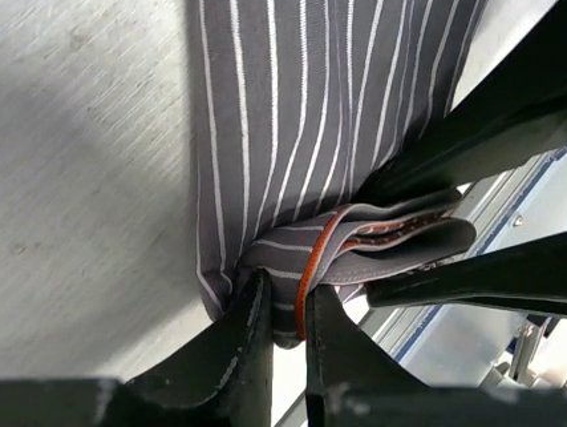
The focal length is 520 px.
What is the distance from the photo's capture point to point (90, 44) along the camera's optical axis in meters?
0.089

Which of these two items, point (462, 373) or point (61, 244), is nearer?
point (61, 244)

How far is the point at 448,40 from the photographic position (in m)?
0.156

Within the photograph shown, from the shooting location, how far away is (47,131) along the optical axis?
9.1 cm

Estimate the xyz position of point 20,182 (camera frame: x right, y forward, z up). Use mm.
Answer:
(-45, 93, 5)

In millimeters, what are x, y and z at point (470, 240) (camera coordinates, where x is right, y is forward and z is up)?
(61, 165, -9)

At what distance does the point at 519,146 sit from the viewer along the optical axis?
15.0 centimetres

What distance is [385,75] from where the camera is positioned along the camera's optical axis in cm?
14.1

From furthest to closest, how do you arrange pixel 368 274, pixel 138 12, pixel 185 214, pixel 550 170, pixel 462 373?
pixel 462 373 > pixel 550 170 > pixel 368 274 > pixel 185 214 > pixel 138 12

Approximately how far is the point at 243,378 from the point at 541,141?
0.398 feet

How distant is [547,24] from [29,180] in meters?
0.115

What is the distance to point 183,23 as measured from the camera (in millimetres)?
100

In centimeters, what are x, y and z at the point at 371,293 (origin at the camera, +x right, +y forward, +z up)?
(2.7, 15.8, -2.4)

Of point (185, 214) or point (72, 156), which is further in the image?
point (185, 214)

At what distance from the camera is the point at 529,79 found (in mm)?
122

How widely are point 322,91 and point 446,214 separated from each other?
0.227 ft

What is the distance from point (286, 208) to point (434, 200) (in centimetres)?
5.2

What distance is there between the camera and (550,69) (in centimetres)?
11.8

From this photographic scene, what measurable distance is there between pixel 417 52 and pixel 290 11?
0.056 metres

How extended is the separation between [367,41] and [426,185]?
0.048m

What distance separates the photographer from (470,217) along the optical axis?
30.2 centimetres

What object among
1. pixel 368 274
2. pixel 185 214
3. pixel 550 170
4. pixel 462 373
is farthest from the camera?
pixel 462 373

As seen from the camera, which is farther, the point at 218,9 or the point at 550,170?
the point at 550,170
